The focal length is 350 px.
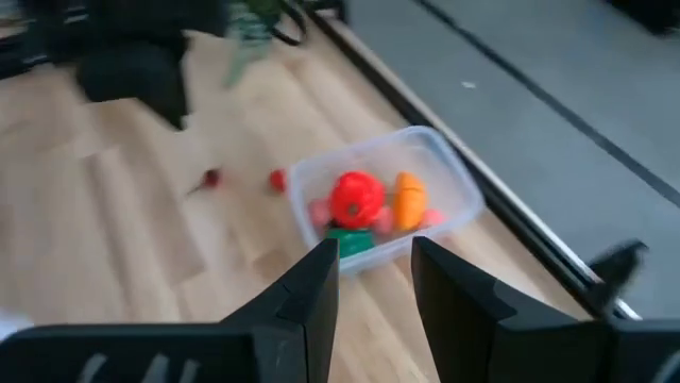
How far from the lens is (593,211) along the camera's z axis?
152.3cm

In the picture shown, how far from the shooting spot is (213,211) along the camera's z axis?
0.419 metres

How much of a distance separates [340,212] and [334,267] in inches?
10.53

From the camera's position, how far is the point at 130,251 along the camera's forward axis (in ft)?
1.276

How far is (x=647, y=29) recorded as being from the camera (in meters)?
2.255

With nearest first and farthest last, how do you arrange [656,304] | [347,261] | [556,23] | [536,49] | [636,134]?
[347,261], [656,304], [636,134], [536,49], [556,23]

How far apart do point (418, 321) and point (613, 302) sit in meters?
0.198

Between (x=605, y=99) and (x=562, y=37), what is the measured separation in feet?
1.819

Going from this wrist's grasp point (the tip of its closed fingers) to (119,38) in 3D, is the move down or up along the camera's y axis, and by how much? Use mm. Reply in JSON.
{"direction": "up", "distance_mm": 135}

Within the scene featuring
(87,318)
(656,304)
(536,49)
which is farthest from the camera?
(536,49)

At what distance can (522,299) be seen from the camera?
6.6 cm

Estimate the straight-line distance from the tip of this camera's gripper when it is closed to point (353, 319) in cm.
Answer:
27.4

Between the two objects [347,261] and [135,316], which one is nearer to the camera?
[347,261]

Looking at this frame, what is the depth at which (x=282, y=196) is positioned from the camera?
0.433m

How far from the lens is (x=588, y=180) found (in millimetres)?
1611

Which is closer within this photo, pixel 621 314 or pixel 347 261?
pixel 347 261

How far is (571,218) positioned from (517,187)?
0.252m

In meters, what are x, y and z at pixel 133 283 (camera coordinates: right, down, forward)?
(-0.232, 0.099, 0.370)

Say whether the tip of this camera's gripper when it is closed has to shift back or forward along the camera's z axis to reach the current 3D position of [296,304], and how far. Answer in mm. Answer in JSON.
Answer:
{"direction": "back", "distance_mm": 45}

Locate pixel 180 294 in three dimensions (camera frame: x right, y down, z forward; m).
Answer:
(-0.178, 0.109, 0.366)

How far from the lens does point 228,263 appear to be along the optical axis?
1.264ft

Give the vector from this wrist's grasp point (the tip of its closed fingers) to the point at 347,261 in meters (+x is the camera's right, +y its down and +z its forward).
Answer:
(-0.010, 0.041, 0.192)

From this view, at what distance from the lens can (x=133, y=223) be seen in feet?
1.335

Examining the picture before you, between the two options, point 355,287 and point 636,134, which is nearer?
point 355,287

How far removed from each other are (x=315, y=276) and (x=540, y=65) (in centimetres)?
240.6

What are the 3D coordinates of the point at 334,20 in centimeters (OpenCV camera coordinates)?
(-2.3, -30.7, 61.6)

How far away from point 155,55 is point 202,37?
389 mm
